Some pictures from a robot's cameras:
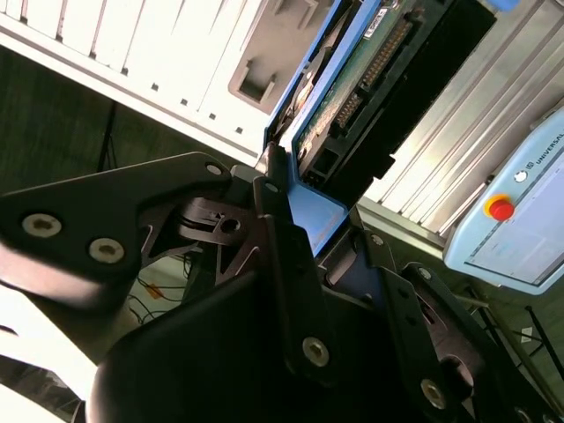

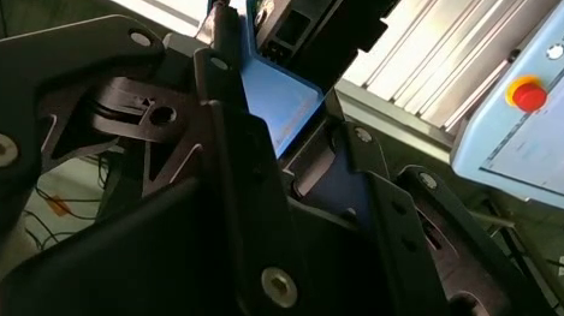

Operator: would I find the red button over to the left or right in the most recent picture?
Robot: Right
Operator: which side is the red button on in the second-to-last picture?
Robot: Right
